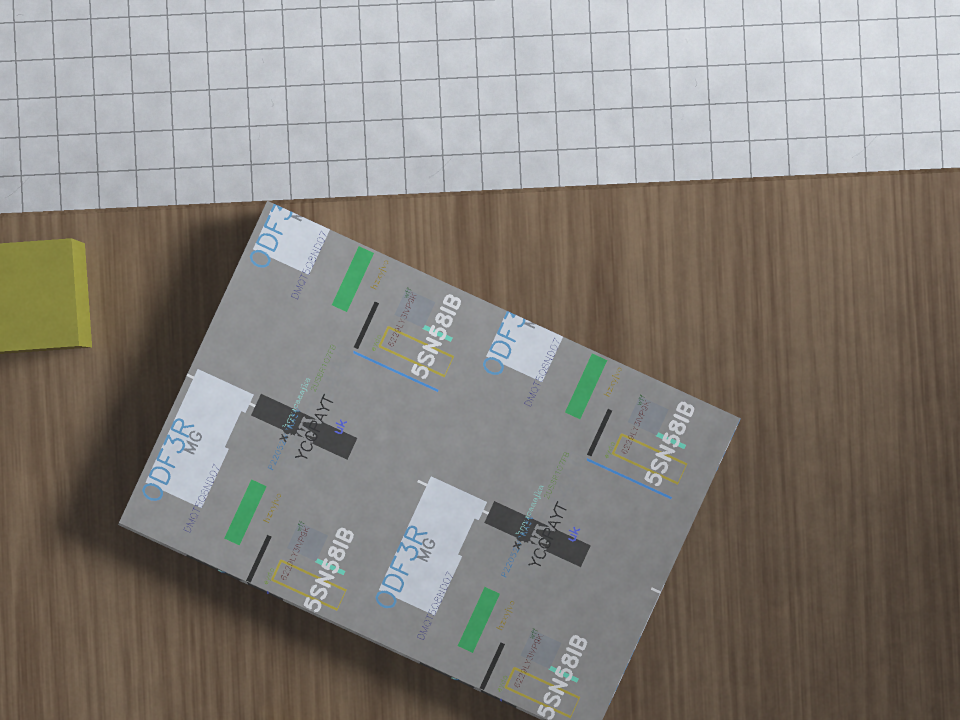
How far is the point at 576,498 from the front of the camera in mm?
1263

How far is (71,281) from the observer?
124.9 centimetres

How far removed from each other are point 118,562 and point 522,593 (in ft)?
0.539

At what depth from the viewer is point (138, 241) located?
1.291 metres

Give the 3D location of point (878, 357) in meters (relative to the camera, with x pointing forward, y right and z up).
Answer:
(1.291, 0.160, 0.001)

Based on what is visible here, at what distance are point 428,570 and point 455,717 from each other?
2.64 inches

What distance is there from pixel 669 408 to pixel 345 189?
2.290ft

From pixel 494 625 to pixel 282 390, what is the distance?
124mm

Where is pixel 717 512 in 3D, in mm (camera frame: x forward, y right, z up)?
(1290, 95, -61)

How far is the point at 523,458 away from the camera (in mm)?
1263

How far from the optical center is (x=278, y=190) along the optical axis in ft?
6.342

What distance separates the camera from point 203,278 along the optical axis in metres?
1.291

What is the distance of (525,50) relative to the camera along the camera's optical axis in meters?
1.934

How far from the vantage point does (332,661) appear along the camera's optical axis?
129.0 centimetres

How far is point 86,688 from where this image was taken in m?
1.290

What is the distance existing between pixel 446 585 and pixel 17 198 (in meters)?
0.744

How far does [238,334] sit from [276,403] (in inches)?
1.22

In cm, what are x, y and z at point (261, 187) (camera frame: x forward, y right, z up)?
(193.3, -13.1, 10.4)
